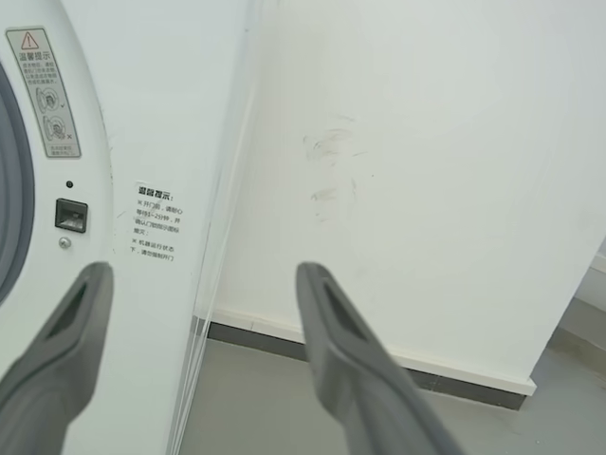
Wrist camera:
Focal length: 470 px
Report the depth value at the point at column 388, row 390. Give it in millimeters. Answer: 79 millimeters
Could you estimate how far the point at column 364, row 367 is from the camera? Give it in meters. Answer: 0.084 meters
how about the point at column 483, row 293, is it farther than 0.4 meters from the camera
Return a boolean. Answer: true
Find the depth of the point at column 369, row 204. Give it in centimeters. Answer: 94.9 centimeters
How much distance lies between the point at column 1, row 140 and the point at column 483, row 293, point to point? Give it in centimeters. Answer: 92.5 centimeters
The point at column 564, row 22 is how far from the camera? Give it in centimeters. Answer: 84.9 centimeters
